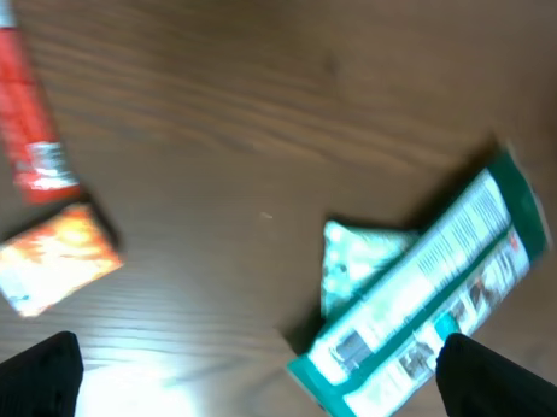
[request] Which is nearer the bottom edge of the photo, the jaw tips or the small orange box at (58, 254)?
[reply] the jaw tips
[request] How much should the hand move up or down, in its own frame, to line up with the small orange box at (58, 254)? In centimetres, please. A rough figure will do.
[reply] 7 centimetres down
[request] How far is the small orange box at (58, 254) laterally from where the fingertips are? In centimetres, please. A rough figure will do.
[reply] 14 centimetres to the left
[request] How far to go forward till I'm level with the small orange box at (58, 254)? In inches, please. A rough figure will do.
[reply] 6 inches
